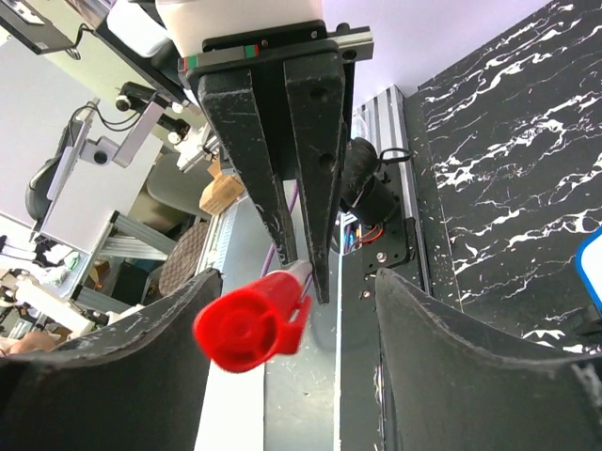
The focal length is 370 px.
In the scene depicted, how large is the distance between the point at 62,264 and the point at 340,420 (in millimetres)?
2395

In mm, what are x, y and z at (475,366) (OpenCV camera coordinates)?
(33, 27, 70)

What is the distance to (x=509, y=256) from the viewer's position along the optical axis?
39.2cm

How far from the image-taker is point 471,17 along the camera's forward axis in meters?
0.594

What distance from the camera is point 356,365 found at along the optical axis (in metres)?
0.452

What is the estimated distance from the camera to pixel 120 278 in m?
2.618

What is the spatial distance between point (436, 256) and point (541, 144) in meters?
0.181

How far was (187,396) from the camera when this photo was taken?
0.106m

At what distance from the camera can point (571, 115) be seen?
0.425m

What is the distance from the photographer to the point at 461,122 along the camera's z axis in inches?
21.39

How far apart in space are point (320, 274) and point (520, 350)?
0.122 m

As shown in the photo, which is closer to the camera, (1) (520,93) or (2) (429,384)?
(2) (429,384)

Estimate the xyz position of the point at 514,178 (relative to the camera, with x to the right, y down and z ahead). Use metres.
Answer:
(0.250, -0.060, 0.435)

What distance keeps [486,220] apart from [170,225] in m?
3.016

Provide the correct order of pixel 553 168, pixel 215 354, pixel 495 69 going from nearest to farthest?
1. pixel 215 354
2. pixel 553 168
3. pixel 495 69

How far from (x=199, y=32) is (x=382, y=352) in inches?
15.50

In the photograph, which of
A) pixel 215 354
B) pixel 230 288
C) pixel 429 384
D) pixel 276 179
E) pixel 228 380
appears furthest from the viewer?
pixel 230 288

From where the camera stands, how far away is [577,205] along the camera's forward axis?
370mm

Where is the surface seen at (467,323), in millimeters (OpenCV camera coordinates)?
(40, 23, 90)

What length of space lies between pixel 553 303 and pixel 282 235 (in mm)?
299

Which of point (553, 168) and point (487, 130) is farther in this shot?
point (487, 130)

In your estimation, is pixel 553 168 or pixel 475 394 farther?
pixel 553 168

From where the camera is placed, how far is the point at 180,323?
0.337 feet
